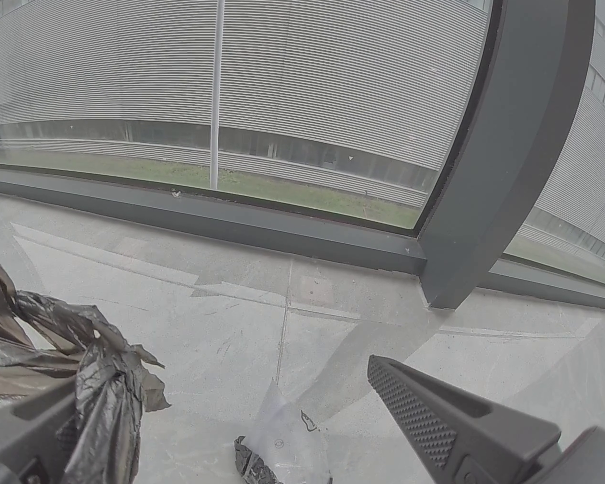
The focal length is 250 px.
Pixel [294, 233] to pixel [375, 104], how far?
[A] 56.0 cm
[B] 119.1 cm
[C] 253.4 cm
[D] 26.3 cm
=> [D]
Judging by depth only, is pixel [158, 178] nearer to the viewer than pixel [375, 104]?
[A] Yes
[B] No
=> [B]
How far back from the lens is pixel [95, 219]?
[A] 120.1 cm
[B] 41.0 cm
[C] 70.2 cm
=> [B]
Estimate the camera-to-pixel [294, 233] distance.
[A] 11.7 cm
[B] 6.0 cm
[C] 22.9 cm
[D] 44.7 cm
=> [D]
